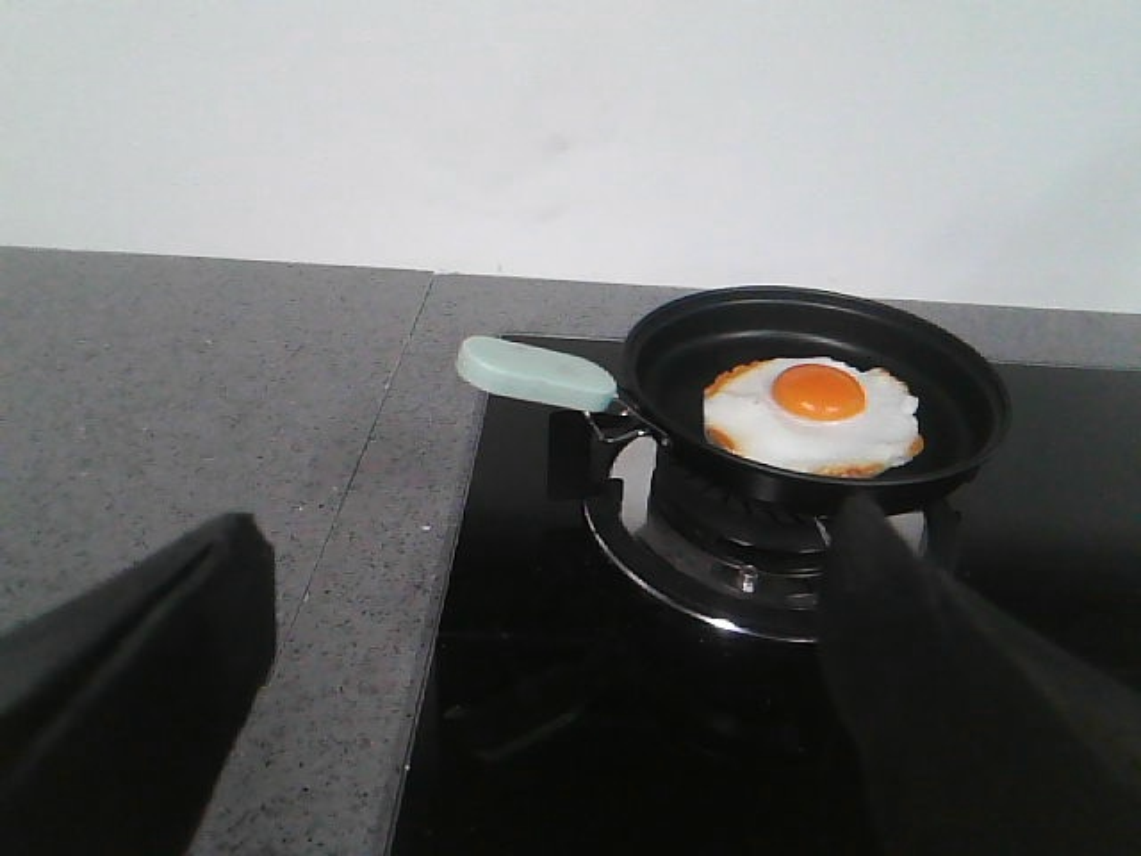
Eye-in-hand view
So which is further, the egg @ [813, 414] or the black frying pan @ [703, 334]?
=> The black frying pan, I'd say.
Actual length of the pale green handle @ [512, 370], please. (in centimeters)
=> About 6.3 cm.
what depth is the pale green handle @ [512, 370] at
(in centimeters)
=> 32.2 cm or so.
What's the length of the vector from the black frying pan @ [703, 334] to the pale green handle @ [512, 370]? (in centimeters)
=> I'd say 16.0 cm.
